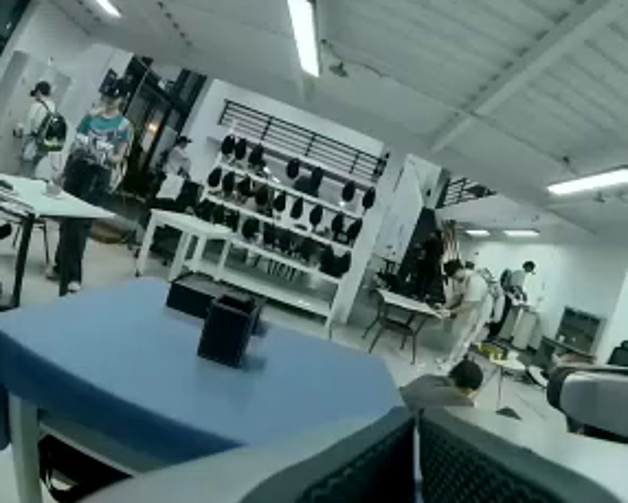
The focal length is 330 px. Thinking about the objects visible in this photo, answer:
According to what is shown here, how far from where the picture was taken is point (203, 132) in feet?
17.24

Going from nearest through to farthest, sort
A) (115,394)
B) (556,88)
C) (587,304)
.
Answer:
(115,394) < (556,88) < (587,304)

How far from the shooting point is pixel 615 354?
315.0 centimetres

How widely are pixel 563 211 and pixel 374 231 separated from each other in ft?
8.89

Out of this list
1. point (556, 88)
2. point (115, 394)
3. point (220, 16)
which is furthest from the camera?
point (220, 16)

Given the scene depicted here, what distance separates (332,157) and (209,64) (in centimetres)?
211.6

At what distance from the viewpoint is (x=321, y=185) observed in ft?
12.49

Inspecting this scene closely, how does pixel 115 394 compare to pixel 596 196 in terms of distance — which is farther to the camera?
pixel 596 196

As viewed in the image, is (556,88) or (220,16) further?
(220,16)

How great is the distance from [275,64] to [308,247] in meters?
2.27

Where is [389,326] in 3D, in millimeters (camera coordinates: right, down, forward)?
(847, 871, 3700)

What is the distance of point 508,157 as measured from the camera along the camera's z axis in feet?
11.25

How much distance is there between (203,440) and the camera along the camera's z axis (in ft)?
1.45

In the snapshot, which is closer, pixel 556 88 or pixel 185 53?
pixel 556 88

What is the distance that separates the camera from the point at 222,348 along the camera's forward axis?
65.8cm

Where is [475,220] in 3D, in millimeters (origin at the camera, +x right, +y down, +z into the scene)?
(2372, -467, 4497)

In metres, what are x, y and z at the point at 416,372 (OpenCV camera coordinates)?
(0.963, 1.211, 3.051)

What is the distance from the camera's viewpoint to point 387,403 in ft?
2.27

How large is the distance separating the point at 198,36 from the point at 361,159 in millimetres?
2687

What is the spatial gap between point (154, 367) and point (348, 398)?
377 mm

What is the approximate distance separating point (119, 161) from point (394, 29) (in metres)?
2.45

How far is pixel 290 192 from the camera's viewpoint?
3.77 metres

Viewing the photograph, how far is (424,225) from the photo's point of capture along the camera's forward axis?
184.89 inches
